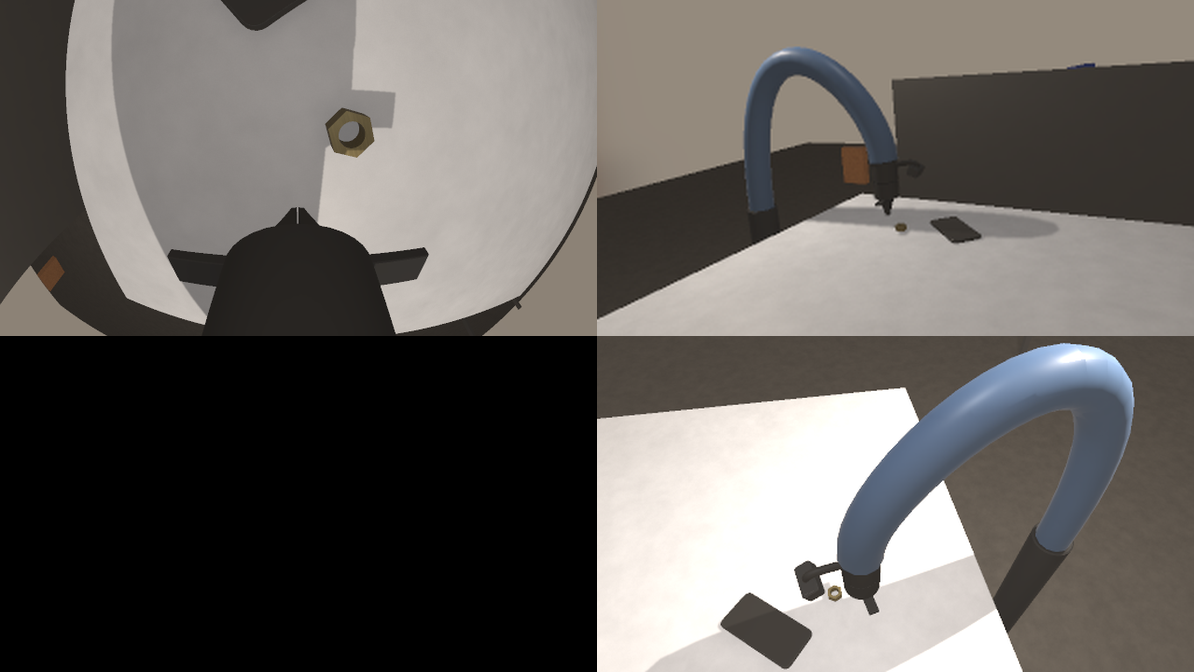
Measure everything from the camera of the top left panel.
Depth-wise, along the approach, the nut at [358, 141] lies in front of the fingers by 1.9 cm.
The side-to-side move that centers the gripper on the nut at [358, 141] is 3.8 cm right.
